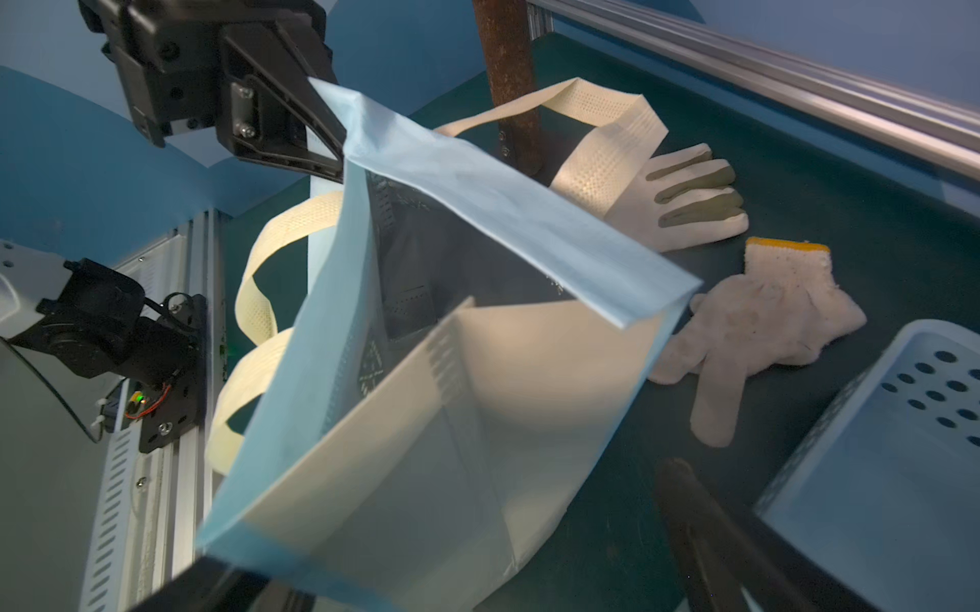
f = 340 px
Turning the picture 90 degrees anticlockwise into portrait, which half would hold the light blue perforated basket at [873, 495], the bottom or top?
Top.
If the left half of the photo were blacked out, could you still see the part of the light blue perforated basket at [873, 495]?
Yes.
